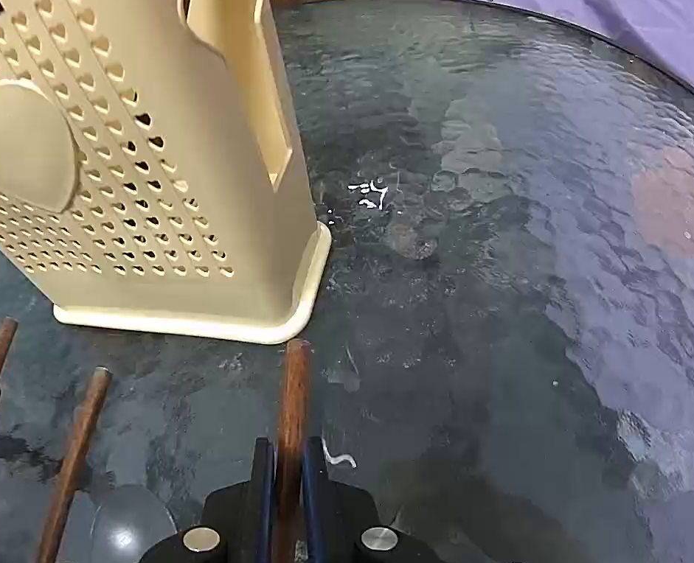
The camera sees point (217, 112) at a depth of 10.0 centimetres.
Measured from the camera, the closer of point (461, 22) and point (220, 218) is point (220, 218).
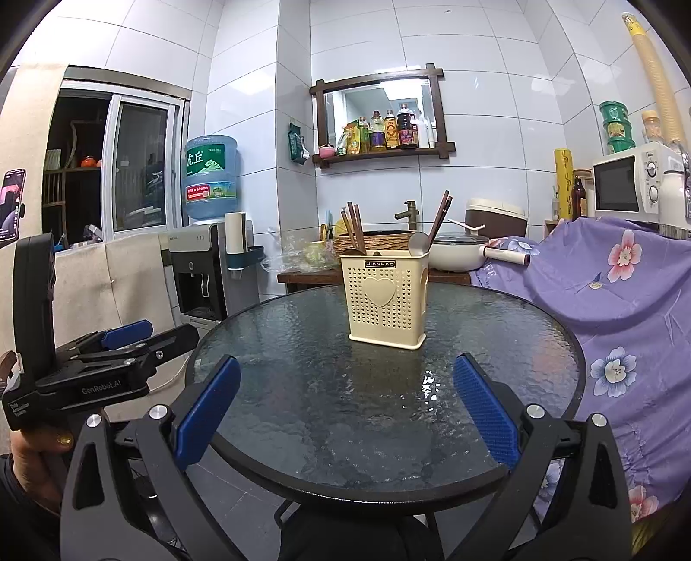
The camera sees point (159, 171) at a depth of 104.1 centimetres.
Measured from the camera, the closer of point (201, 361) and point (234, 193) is point (201, 361).
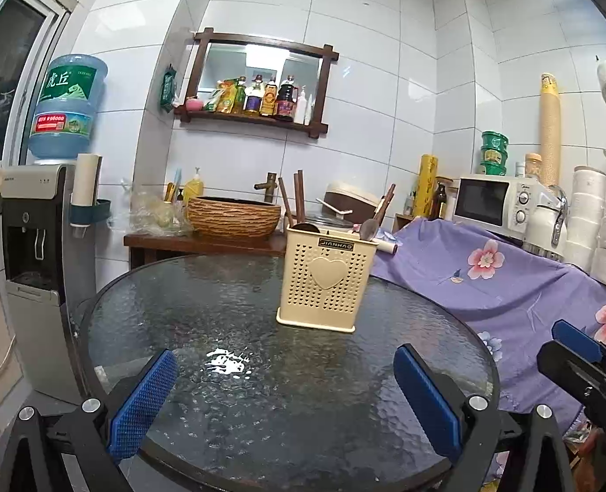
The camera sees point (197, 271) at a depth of 61.4 centimetres.
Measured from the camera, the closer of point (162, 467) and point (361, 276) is point (162, 467).
